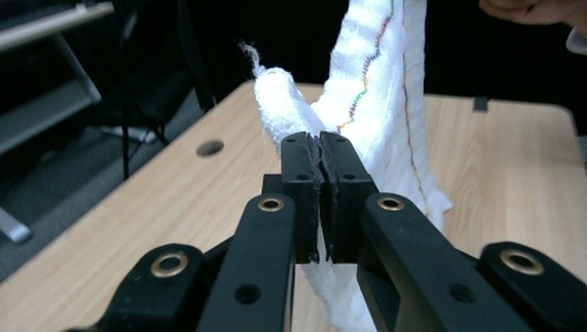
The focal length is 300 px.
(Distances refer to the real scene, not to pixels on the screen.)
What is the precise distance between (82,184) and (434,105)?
5.832 feet

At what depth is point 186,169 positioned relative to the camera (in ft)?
1.511

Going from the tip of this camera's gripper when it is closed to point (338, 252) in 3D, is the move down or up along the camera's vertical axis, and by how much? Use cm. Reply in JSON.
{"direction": "down", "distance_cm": 3.1}

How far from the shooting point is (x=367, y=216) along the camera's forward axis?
7.6 cm

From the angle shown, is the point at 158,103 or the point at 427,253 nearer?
the point at 427,253

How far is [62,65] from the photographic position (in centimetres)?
176.3

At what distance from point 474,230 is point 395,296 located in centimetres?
28.8

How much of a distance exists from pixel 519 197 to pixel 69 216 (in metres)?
1.737

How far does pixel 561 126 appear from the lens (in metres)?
0.408

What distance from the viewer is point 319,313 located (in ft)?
0.889

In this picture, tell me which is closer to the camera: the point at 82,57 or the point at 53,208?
the point at 53,208

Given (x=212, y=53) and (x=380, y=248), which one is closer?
(x=380, y=248)

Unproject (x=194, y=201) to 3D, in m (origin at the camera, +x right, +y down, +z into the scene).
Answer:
(-0.134, 0.047, 0.405)

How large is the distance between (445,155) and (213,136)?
36.0cm

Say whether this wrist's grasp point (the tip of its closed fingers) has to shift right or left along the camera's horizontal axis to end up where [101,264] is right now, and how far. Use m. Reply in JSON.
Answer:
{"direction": "left", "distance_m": 0.230}

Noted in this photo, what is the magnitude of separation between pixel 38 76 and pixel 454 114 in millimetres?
2131

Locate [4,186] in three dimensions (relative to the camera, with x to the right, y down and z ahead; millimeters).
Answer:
(-1647, 113, 1702)

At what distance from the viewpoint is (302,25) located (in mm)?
801

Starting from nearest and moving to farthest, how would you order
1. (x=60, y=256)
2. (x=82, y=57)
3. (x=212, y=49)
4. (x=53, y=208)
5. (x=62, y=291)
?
(x=62, y=291) < (x=60, y=256) < (x=212, y=49) < (x=53, y=208) < (x=82, y=57)

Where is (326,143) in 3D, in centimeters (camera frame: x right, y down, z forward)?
(1.2, -0.9, 11.6)

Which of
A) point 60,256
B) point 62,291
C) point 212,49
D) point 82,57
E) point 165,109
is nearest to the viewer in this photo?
point 62,291

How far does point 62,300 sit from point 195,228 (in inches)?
6.01

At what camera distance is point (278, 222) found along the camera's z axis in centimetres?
7.1

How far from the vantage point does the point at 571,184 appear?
0.334 meters

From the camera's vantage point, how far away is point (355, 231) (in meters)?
0.089

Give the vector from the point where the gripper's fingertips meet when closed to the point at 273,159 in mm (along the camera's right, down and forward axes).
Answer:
(-35, -5, 338)

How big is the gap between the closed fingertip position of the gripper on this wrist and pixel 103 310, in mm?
321
